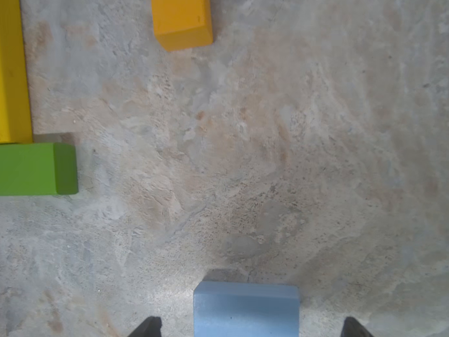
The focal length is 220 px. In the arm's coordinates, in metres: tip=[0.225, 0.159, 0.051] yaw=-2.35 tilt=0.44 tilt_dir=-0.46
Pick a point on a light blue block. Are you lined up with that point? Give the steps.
Light blue block: pixel (247, 314)
Going straight down, the gripper lands at: (257, 298)
Gap right in the picture ≈ -0.005 m
Gap up in the picture ≈ -0.009 m
Picture right, in the arm's axes = (cos(yaw), sin(yaw)) = (cos(-2.35), sin(-2.35)) = (-0.703, -0.711)
Picture up, in the arm's axes = (-sin(yaw), cos(yaw)) = (0.711, -0.703)
Move = gap right × picture right + gap up × picture up = -0.005 × (-0.703, -0.711) + (-0.009) × (0.711, -0.703) = (-0.003, 0.010) m
Target = tip + move = (0.225, 0.159) + (-0.003, 0.010) = (0.222, 0.169) m
Distance to move = √((-0.003)² + 0.010²) = 0.010 m
Lined up (within 0.02 m)? 0.010 < 0.02, so yes
